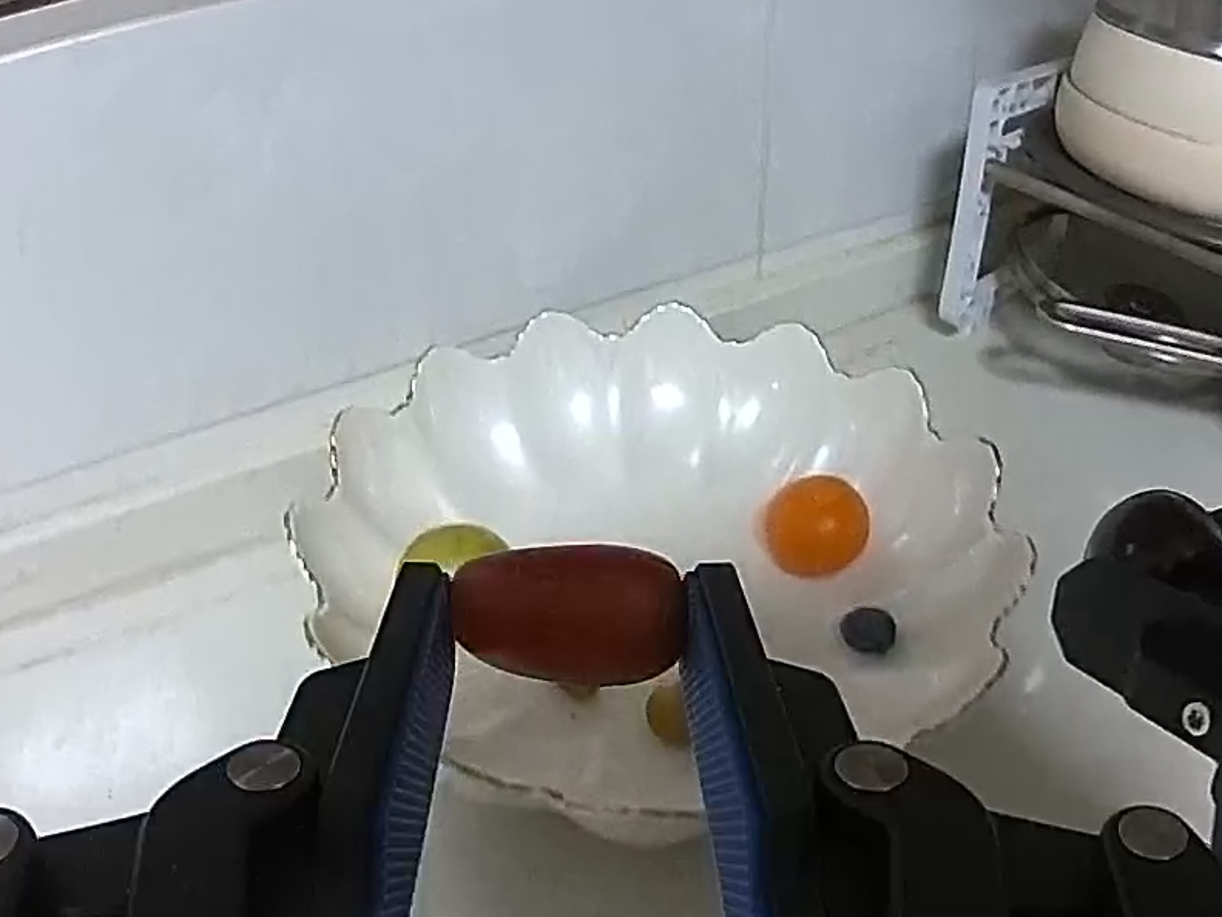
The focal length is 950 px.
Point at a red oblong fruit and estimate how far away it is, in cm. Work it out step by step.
Location: (537, 612)
Opposite edges: (568, 545), (568, 683)
Apparent size = 683 - 545 = 138 px
Real size ~ 1.8 cm
Distance from the camera = focal length * real size / apparent size = 950 * 1.8 / 138 = 12.4 cm
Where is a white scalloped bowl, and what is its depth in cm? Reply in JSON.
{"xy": [656, 439], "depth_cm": 46.2}
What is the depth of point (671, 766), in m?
0.314
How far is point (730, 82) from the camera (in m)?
0.478
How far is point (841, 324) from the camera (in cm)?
58.8
